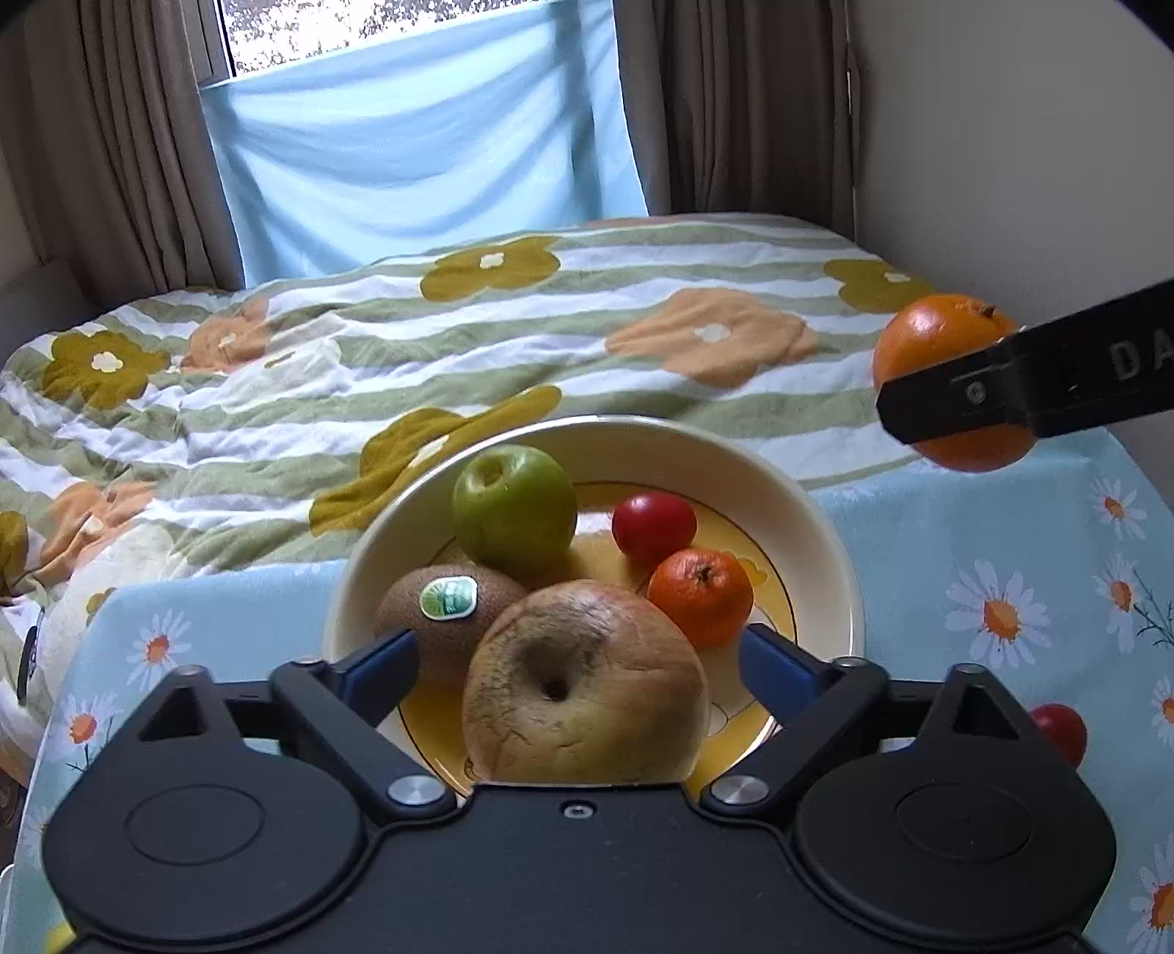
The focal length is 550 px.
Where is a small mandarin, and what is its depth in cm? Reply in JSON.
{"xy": [701, 596], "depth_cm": 18.7}
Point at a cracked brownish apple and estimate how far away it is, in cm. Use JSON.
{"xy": [584, 687], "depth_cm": 13.3}
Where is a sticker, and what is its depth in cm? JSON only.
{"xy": [434, 610], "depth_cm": 18.4}
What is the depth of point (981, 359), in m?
0.084
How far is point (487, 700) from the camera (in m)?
0.140
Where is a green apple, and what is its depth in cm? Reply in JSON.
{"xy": [514, 508], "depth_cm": 20.8}
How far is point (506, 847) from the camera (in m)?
0.053
